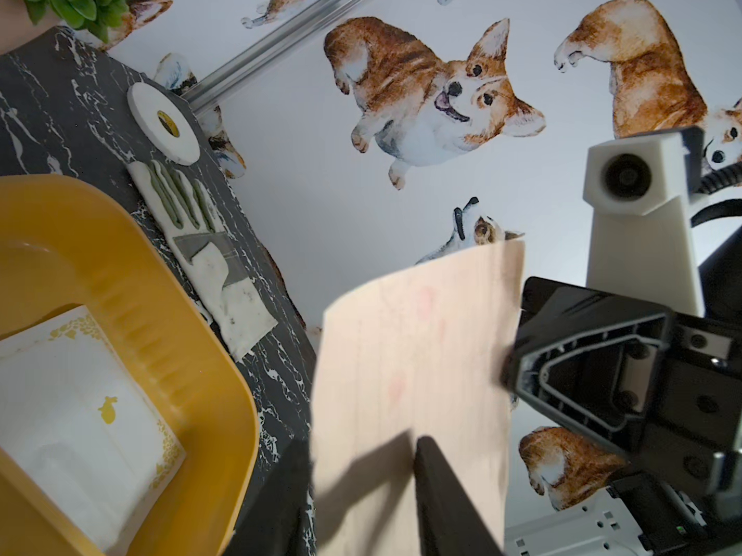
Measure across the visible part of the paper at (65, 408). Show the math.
Real span ≈ 13.6 cm
Edges: (9, 337), (147, 512)
Span in the image = √((147 - 9)² + (512 - 337)²) = 223 px
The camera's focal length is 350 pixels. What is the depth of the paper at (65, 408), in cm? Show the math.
Distance = focal length · real span / span in the image = 350 · 13.6 / 223 = 21.3 cm
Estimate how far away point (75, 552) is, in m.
0.151
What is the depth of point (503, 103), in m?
0.641
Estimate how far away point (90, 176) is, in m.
0.342
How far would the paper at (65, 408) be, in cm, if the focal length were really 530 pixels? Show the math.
Distance = focal length · real span / span in the image = 530 · 13.6 / 223 = 32.3 cm
